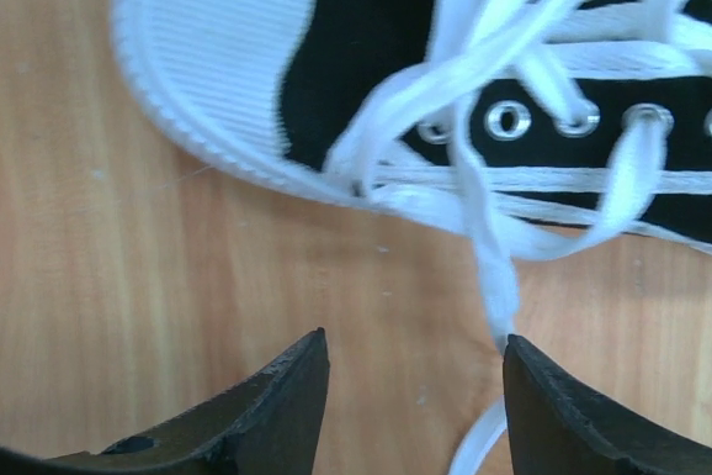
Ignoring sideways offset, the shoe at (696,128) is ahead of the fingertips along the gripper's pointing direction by 1.0 centimeters.
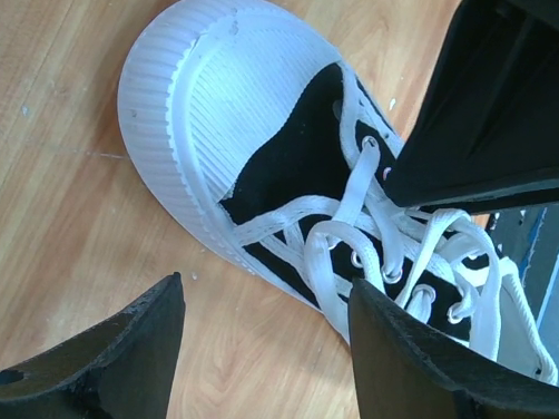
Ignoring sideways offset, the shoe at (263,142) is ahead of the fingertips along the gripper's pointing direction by 4.8 centimeters.
